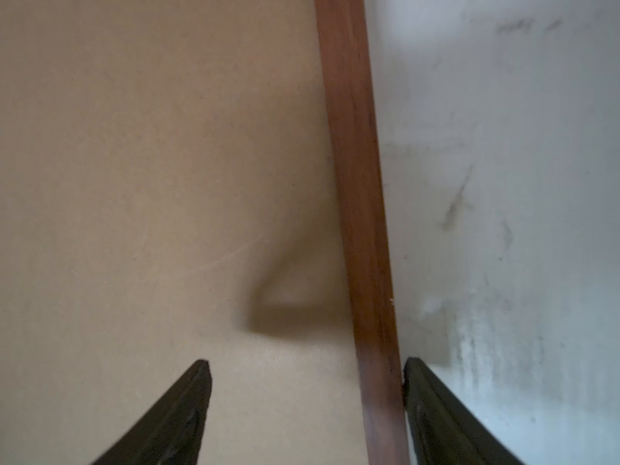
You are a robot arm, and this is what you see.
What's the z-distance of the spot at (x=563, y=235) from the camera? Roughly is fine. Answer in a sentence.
The spot at (x=563, y=235) sits about 9 cm away.
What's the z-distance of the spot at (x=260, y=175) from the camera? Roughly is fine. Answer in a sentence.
The spot at (x=260, y=175) sits about 11 cm away.
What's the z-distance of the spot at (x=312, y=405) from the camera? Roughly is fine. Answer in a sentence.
The spot at (x=312, y=405) sits about 12 cm away.
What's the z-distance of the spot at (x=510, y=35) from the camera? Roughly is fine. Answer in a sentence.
The spot at (x=510, y=35) sits about 8 cm away.
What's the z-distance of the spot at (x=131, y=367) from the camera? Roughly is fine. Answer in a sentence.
The spot at (x=131, y=367) sits about 14 cm away.
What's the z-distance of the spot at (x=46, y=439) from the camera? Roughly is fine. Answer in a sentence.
The spot at (x=46, y=439) sits about 17 cm away.
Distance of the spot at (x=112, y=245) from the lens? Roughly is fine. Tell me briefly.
Approximately 13 cm.
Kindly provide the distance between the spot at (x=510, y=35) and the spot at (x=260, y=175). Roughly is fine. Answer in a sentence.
They're about 9 cm apart.
